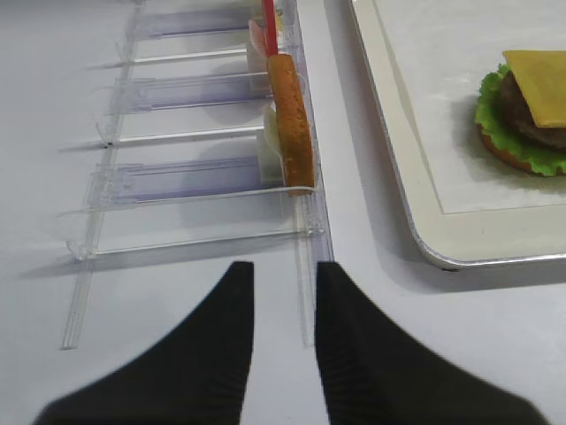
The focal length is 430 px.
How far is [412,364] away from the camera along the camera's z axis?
6.9cm

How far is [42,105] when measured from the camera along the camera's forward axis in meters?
0.417

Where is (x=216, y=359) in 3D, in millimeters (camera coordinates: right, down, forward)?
(-11, 27, 70)

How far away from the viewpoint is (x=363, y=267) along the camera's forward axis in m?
0.303

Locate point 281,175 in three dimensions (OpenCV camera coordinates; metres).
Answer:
(-0.002, -0.013, 0.331)

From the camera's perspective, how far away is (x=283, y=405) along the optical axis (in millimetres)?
257

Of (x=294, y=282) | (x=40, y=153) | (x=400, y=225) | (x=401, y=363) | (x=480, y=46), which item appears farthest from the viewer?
(x=480, y=46)

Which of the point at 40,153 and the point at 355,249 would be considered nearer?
the point at 355,249

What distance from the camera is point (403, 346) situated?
2.98 inches

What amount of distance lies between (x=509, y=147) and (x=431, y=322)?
145mm

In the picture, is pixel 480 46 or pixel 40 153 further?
pixel 480 46

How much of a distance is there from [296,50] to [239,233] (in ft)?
0.703

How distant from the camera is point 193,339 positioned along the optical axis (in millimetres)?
77

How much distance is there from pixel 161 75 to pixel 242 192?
6.68 inches

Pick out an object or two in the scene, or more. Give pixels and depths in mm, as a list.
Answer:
- meat patty (527, 116): 316 mm

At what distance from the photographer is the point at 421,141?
0.361m

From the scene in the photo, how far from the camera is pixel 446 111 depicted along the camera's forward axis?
378 millimetres

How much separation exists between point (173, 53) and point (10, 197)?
0.675 feet
